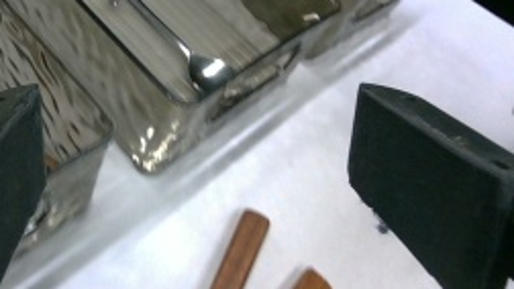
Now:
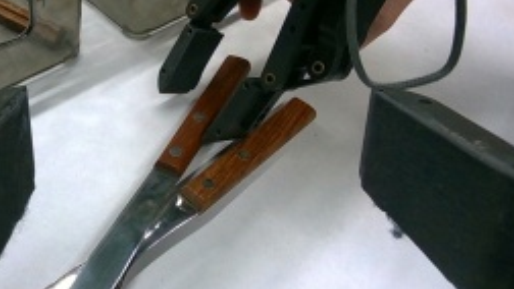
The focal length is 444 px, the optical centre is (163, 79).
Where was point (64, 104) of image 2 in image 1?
[73, 279]
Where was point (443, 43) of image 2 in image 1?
hidden
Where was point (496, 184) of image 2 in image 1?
on the gripper
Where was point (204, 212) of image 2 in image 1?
out of view
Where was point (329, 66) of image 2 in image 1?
moved
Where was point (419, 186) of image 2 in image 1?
on the gripper
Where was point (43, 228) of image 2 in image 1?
out of view
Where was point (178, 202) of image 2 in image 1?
out of view
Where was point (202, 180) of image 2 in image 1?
out of view
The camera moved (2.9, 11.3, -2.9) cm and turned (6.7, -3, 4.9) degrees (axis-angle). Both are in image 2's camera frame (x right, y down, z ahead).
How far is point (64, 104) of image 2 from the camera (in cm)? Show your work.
Same point in image 1: (73, 279)
Lens distortion: small
Corrected for the turn = (73, 279) rotated by (-6.7, 3, -4.9) degrees = (113, 350)
Shift in y = 350 - 104 = 246 px
Pixels from centre = 350 - 79 = 271 px
Depth = (focal length * move down - pixels from centre * move ahead) / shift = (444 * 11.3 - 271 * (-2.9)) / 246 = (5017.2 - (-785.9)) / 246 = 5803.1 / 246 = 23.6 cm
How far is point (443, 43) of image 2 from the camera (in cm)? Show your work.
Same point in image 1: hidden, so can't triangulate
Estimated depth ~ 33.3 cm
